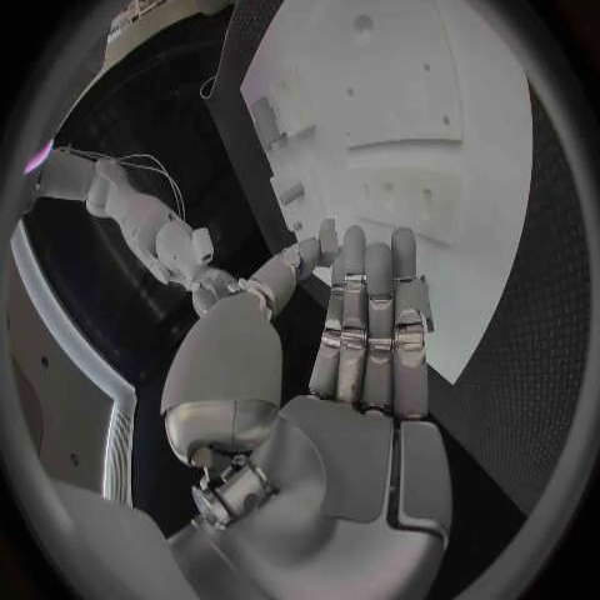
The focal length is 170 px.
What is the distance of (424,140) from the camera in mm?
84

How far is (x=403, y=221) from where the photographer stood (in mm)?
139

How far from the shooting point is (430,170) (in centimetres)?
9.0

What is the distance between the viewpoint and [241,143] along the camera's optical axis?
1.239 feet

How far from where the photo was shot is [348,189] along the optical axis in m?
0.183

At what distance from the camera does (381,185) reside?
13.6 centimetres

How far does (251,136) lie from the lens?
31.8cm

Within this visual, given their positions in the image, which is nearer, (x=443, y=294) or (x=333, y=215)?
(x=443, y=294)

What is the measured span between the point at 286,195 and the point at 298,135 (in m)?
0.074

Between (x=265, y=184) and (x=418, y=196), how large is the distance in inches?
16.06

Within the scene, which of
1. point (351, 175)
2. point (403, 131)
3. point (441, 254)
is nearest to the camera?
point (403, 131)

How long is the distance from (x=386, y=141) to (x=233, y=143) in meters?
0.523

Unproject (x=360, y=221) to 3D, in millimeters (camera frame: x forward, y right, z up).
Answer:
(195, 73, 79)

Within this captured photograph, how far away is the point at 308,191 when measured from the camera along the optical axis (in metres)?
0.238

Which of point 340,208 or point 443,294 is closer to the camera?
point 443,294

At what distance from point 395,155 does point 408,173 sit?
0.061 feet

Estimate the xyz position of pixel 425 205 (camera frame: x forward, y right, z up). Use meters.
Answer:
(0.110, 0.103, 0.063)

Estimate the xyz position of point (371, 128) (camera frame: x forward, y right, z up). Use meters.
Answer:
(0.109, 0.060, 0.119)

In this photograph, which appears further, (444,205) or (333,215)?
(333,215)

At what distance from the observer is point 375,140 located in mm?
113

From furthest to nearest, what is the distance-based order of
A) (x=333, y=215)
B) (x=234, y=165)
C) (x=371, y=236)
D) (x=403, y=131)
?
(x=234, y=165) → (x=333, y=215) → (x=371, y=236) → (x=403, y=131)

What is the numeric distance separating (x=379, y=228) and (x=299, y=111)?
0.150 metres
